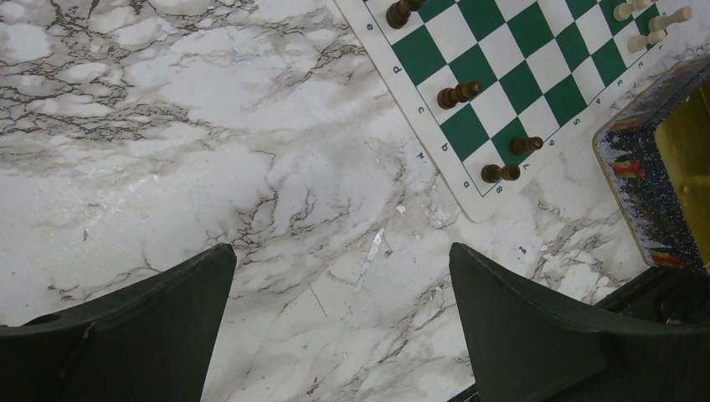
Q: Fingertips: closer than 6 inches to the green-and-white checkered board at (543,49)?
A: No
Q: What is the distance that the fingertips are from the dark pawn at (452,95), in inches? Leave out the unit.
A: 7.5
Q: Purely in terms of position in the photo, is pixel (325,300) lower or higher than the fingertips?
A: Lower
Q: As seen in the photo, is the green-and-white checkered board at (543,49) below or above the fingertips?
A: Above
